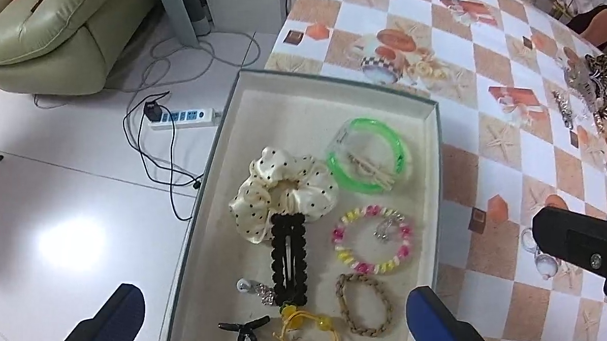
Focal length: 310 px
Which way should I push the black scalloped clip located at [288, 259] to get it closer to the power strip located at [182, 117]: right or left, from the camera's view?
Left

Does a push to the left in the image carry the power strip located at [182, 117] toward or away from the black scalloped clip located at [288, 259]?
Away from

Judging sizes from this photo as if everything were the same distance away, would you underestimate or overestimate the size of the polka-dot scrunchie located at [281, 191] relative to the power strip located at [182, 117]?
Overestimate

